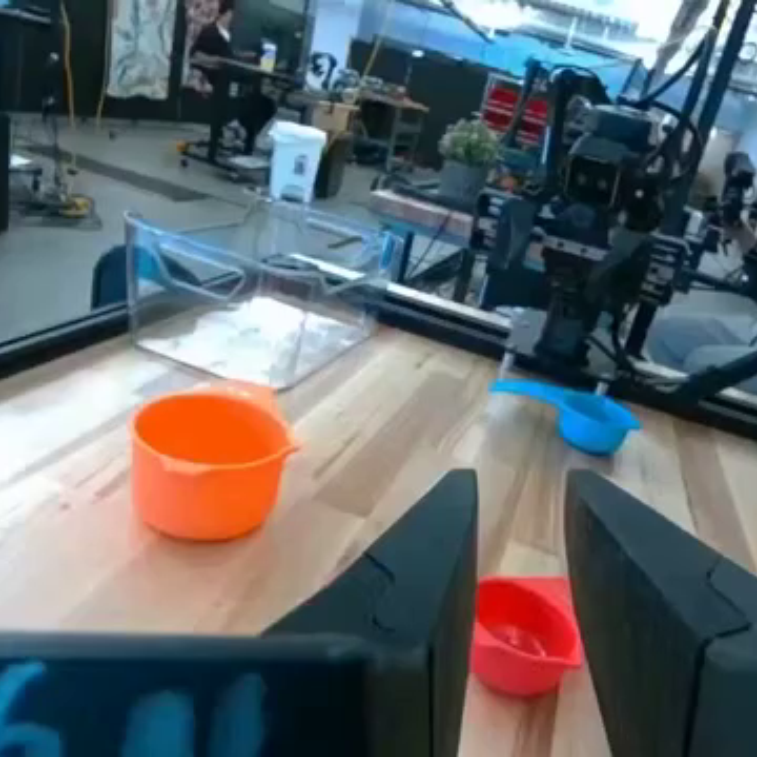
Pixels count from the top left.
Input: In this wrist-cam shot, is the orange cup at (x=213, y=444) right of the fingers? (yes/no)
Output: no
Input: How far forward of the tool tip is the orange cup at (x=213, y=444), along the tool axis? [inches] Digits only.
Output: 10.9
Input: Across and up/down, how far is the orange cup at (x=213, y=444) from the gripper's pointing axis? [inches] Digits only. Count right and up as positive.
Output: -6.5, -4.7
